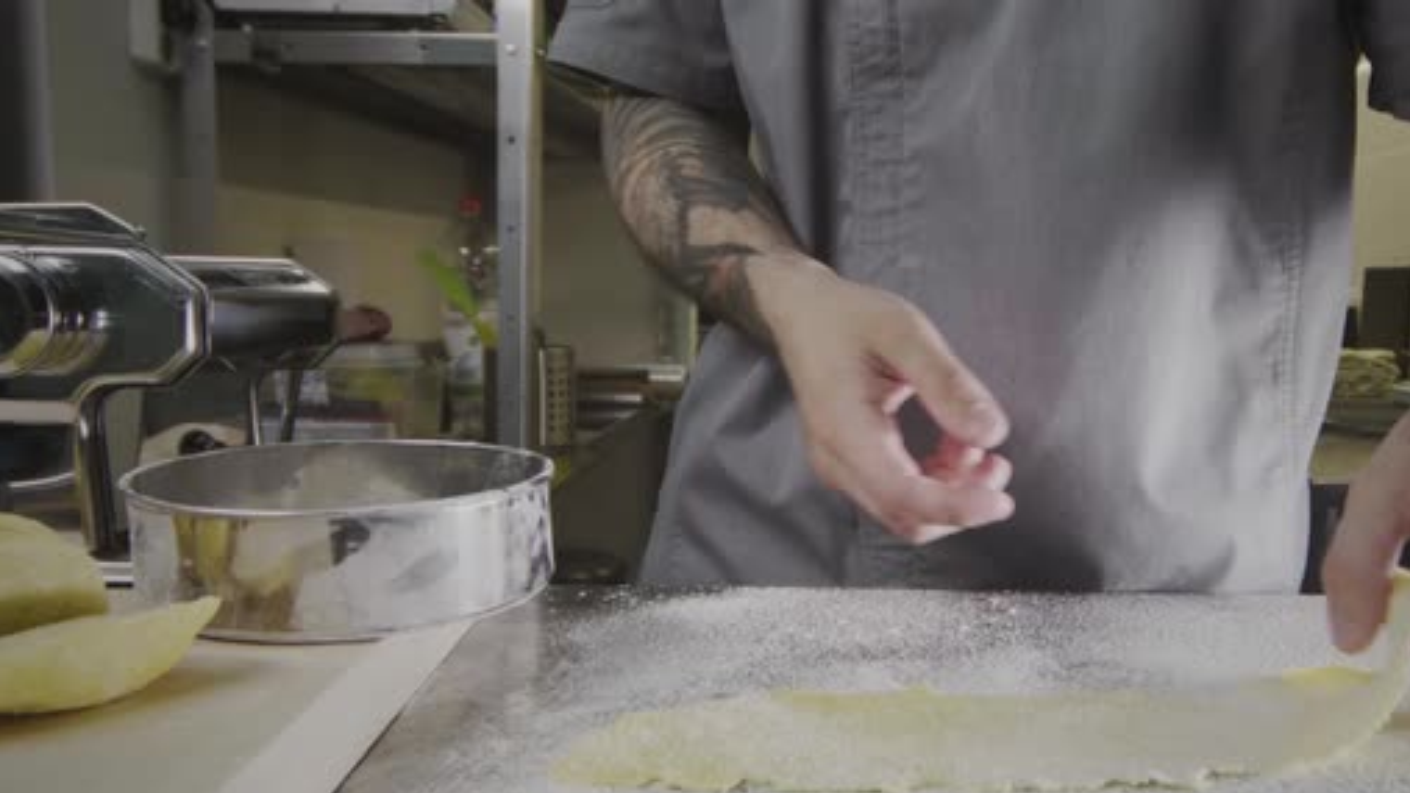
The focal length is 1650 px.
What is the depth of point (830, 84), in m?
1.076
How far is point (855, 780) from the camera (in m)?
0.696
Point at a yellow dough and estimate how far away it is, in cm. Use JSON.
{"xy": [1010, 727], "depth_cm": 75.2}
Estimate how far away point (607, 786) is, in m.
0.698
